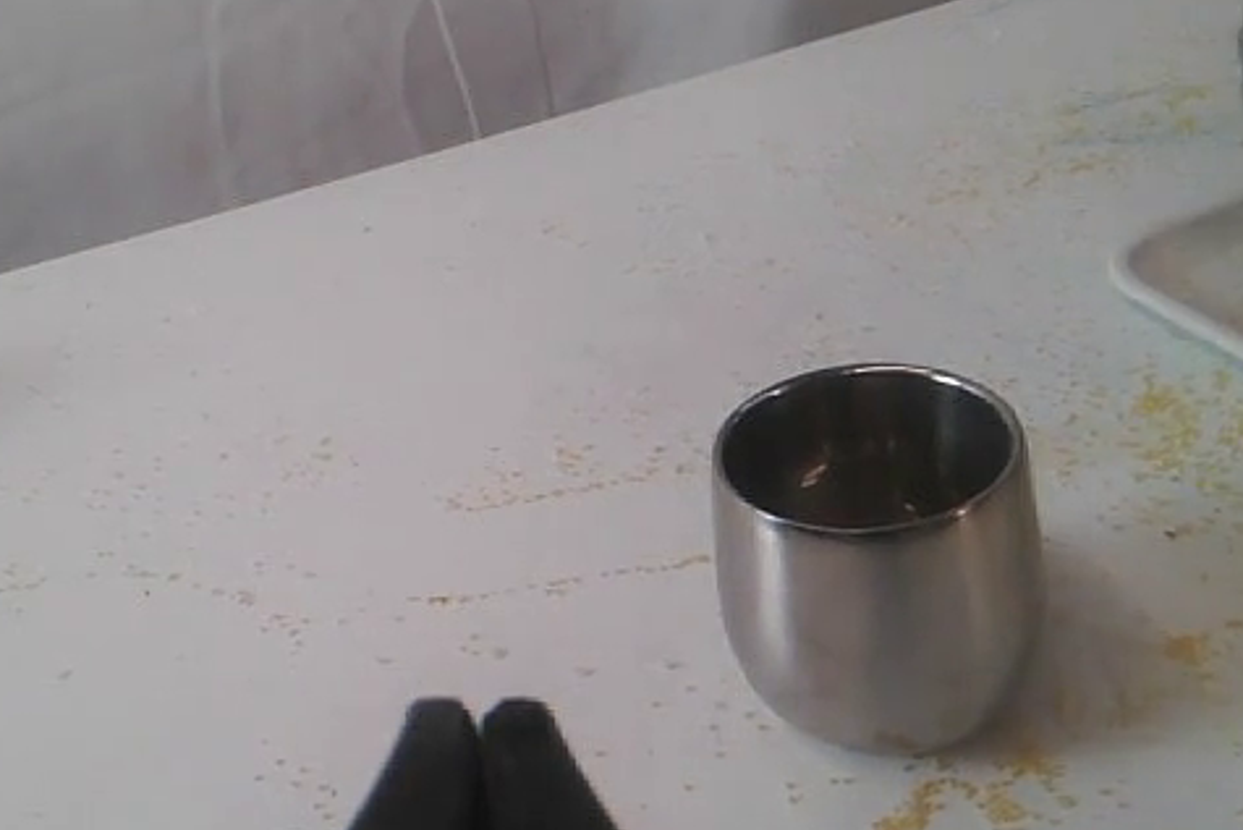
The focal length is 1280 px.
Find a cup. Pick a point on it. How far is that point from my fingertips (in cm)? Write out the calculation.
Where the fingertips would meet: at (478, 794), depth ≈ 12.0 cm
Cup: at (880, 551), depth ≈ 27.2 cm
Ahead = object depth − fingertip depth = 27.2 − 12.0 = 15.2 cm
Right of the fingertips ≈ 8.7 cm
Down from the fingertips ≈ -1.1 cm
Distance = √(ahead² + right² + down²) = √(15.2² + 8.7² + (-1.1)²) = 17.5 cm
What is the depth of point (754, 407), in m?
0.314
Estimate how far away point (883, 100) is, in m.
0.633
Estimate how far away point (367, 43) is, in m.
0.765
